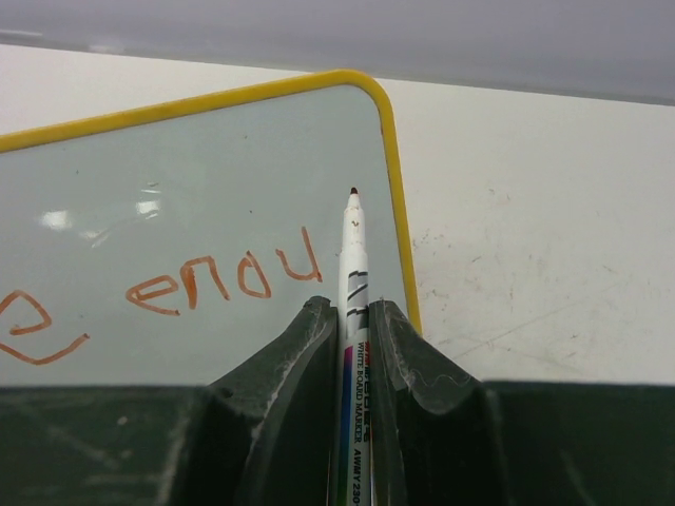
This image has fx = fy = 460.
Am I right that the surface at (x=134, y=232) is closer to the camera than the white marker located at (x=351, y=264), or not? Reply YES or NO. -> NO
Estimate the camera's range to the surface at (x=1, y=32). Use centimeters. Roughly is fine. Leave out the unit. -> 67
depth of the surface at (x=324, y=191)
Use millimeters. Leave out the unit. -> 196
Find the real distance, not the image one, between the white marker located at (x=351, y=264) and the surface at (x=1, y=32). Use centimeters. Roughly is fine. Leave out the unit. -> 77
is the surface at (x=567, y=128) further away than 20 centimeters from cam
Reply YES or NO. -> YES
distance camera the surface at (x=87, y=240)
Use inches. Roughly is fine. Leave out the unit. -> 7
